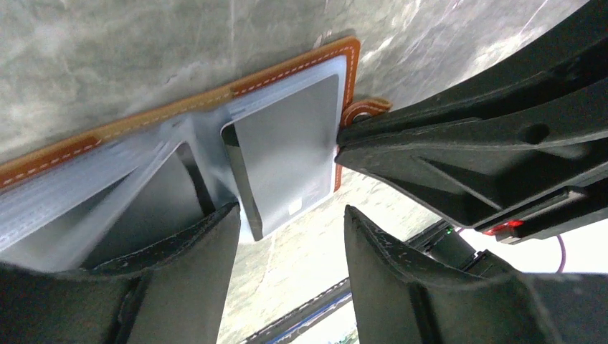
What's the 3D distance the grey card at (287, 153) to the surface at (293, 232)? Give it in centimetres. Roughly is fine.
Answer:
9 cm
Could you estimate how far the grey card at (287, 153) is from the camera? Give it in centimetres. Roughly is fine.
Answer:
14 cm
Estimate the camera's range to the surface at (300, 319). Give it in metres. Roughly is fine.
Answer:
0.40 m
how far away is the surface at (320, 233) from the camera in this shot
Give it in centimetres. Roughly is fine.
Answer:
25 cm
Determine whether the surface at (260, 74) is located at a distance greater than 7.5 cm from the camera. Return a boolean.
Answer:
true
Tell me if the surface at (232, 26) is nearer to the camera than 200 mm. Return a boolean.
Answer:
true
